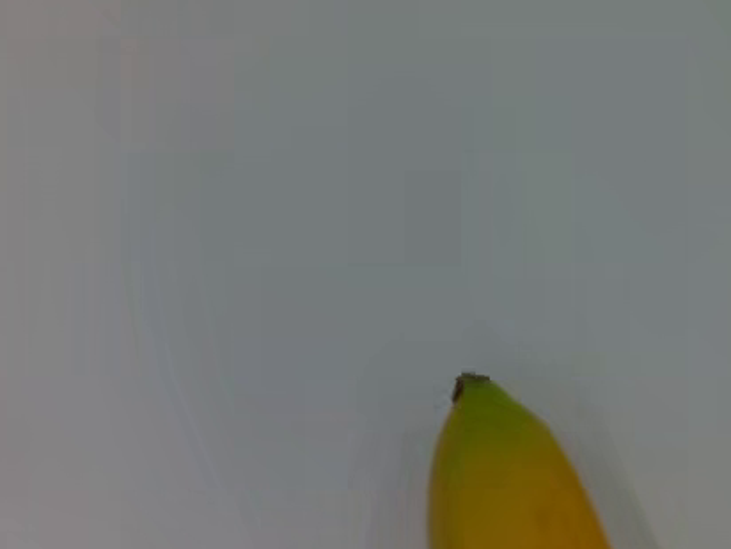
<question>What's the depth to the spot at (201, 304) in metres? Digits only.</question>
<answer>0.327</answer>
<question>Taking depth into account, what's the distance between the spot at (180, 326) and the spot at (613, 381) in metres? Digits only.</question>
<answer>0.127</answer>
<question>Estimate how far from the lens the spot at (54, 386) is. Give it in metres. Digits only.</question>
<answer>0.319</answer>
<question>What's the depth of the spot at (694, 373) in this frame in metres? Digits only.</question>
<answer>0.304</answer>
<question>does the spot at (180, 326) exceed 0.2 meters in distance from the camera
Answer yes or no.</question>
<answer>yes</answer>
